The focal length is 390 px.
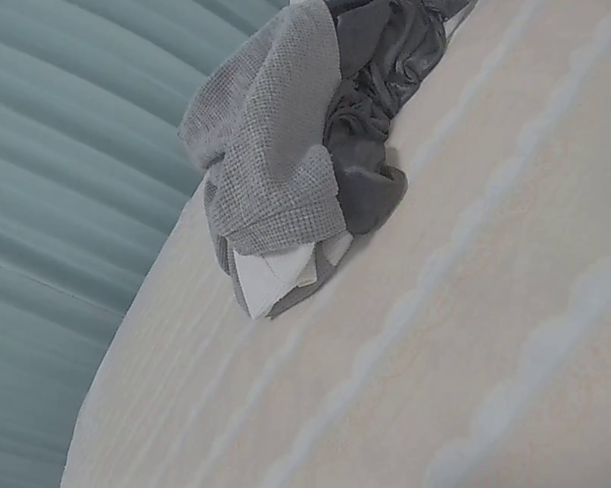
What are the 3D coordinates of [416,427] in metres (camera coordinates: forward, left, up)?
(0.146, -0.047, -0.073)

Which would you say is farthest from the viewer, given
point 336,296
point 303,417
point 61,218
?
point 61,218

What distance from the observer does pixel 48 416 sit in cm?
165.5

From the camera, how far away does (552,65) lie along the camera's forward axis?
7.89 inches

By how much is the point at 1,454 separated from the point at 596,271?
2617 millimetres

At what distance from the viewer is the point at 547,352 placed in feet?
0.397

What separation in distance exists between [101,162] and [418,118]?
1.374m

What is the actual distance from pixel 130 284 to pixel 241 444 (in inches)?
58.22

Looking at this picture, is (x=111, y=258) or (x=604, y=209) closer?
(x=604, y=209)

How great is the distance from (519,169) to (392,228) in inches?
3.25

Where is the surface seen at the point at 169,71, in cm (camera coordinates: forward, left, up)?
(133.9, 45.7, 61.6)

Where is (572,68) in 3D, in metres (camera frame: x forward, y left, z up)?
(0.186, -0.137, 0.100)

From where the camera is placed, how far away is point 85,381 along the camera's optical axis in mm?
1651

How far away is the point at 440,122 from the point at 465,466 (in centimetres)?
21.7

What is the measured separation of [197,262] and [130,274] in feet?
3.426

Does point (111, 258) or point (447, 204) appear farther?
point (111, 258)

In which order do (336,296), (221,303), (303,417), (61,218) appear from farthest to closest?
1. (61,218)
2. (221,303)
3. (336,296)
4. (303,417)

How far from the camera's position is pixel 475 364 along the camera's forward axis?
0.142 m

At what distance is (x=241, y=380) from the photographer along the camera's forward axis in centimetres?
29.4

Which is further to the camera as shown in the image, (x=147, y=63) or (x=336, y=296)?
(x=147, y=63)

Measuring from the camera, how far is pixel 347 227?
0.255 meters

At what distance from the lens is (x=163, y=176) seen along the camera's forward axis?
145.8 centimetres

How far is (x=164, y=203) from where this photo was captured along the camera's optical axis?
1.489 meters
